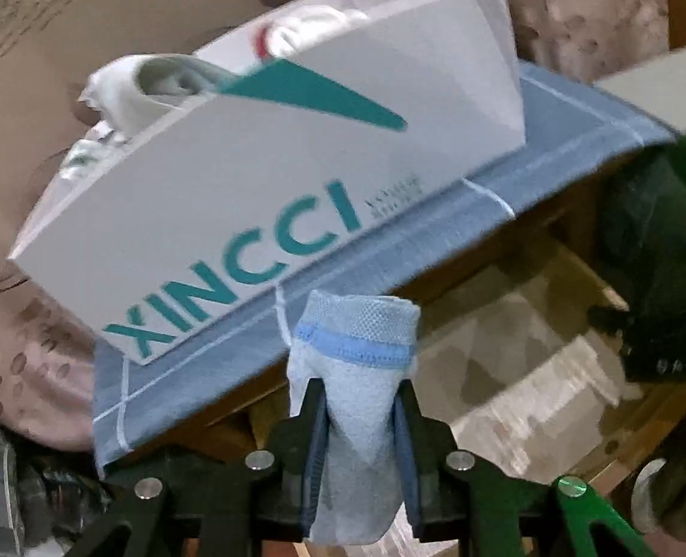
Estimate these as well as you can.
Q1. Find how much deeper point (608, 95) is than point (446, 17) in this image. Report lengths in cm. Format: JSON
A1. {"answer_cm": 7.3}

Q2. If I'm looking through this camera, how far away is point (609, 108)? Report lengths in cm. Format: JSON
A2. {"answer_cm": 19.4}

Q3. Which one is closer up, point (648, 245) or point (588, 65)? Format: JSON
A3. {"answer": "point (648, 245)"}

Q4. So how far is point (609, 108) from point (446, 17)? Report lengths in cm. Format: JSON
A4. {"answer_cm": 15.7}

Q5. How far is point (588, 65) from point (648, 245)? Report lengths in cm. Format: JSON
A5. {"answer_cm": 32.9}

